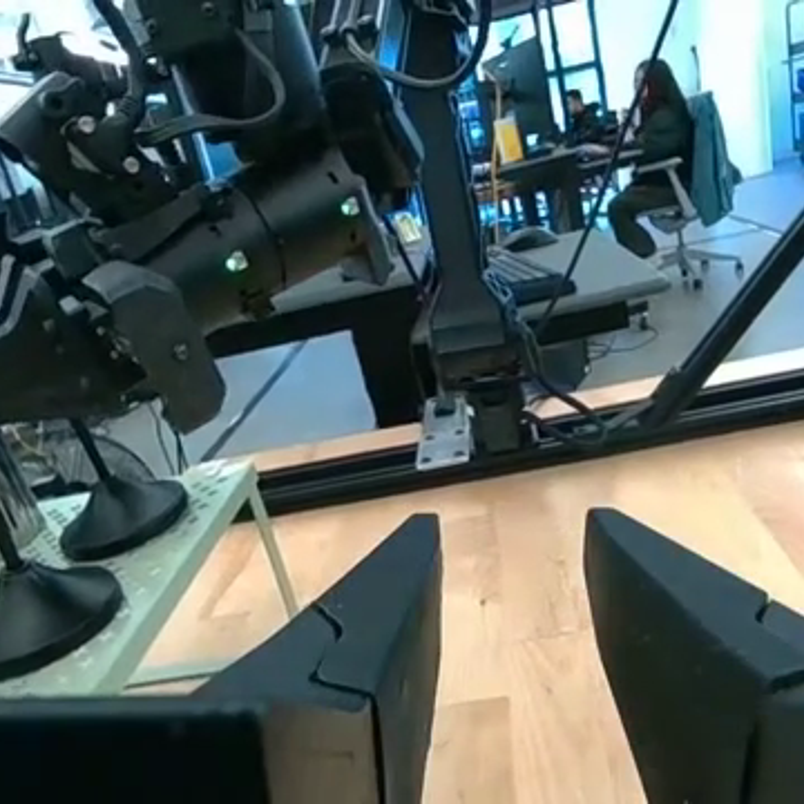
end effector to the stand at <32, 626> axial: 0.143 metres
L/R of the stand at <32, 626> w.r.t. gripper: left
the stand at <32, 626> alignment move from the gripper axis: 0.173 metres to the left, then 0.124 metres down
